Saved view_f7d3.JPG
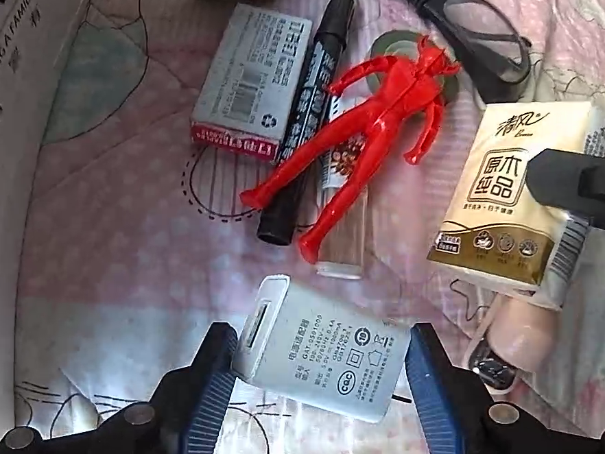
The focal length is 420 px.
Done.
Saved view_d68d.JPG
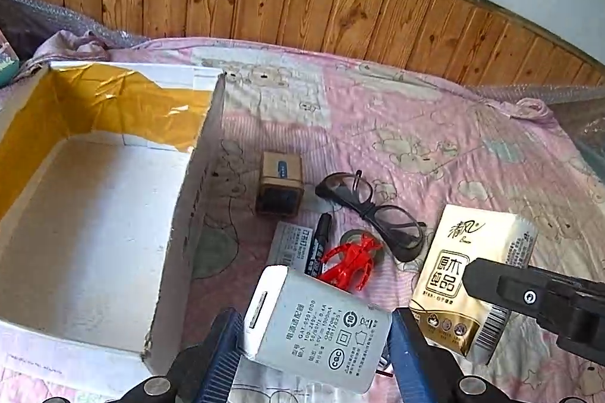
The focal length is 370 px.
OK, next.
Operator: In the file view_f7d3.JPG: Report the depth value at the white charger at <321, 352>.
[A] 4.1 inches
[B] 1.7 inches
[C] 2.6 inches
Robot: [A]
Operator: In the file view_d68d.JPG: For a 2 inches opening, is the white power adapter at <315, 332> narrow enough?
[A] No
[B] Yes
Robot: [B]
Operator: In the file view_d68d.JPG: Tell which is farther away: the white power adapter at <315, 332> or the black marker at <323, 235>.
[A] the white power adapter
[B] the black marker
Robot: [B]
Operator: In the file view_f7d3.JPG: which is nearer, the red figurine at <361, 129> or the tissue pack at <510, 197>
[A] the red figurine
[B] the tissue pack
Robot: [B]
